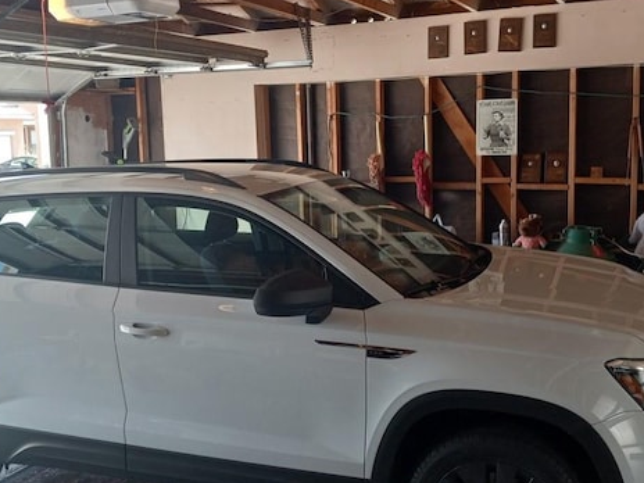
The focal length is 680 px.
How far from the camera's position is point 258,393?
8.29 ft

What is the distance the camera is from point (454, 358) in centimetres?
224

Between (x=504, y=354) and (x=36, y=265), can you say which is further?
(x=36, y=265)

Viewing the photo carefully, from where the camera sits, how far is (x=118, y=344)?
272 cm

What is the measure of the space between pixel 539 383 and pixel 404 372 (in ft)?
1.46

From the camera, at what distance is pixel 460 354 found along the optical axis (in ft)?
7.35

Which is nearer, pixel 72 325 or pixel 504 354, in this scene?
pixel 504 354

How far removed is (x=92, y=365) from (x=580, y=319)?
1876 millimetres

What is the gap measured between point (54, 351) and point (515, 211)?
4736 millimetres

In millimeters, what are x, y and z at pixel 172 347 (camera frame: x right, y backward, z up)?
(-568, -2635, -404)

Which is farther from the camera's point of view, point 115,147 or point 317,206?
point 115,147

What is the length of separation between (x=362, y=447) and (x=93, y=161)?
23.5 ft

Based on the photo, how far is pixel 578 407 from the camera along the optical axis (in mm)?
2111

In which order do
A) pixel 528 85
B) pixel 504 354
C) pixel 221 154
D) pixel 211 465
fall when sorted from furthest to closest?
pixel 221 154
pixel 528 85
pixel 211 465
pixel 504 354

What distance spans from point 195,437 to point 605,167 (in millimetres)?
4913

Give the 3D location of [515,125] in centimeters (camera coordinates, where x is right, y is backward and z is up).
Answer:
(185, -632, 111)

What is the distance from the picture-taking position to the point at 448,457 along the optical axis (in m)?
2.33

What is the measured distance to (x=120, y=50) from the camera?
5271 mm

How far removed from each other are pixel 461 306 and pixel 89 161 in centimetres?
724

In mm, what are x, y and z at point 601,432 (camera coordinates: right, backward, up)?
(875, -2099, -596)

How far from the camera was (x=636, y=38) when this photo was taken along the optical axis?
223 inches

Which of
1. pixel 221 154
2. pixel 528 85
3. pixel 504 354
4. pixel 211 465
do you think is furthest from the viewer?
pixel 221 154

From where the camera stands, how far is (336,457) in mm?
2456
